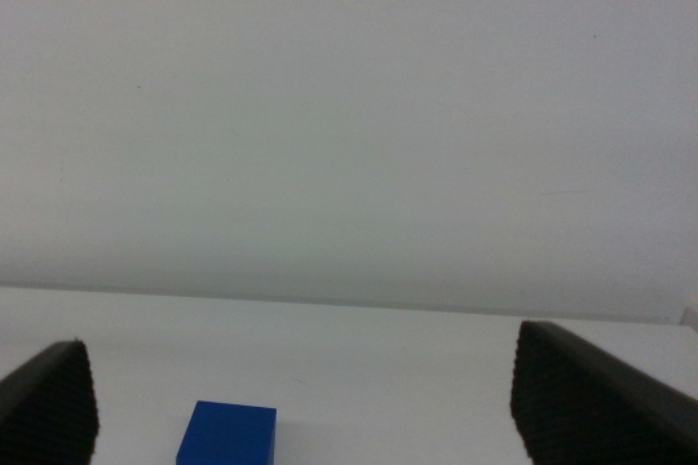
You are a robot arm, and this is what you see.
> How far apart are the jaw tips and the blue cube seen at 230,430?
A: 59.2 cm
B: 27.4 cm
B
